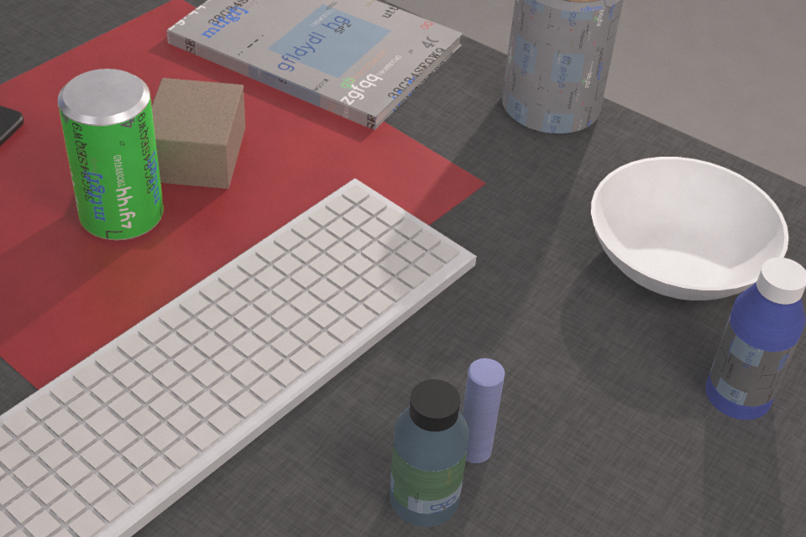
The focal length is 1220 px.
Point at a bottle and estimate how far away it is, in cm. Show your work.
Location: (429, 456)
Opposite edges: (393, 449), (465, 456)
Size in pixels = sqrt((465 - 393)**2 + (456 - 449)**2) = 72 px
Real size ~ 4.4 cm
Depth = focal length * real size / size in pixels = 1220 * 4.4 / 72 = 74.6 cm
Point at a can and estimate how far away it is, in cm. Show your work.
Location: (112, 153)
Opposite edges: (100, 70), (120, 239)
Size in pixels = sqrt((120 - 100)**2 + (239 - 70)**2) = 170 px
Real size ~ 13.1 cm
Depth = focal length * real size / size in pixels = 1220 * 13.1 / 170 = 94.0 cm
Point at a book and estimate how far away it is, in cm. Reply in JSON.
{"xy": [322, 49], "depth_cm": 113.0}
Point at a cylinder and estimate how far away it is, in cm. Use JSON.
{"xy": [482, 407], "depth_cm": 78.1}
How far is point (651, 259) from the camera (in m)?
0.969
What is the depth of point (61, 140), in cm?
104.1
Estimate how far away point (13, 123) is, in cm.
104.0
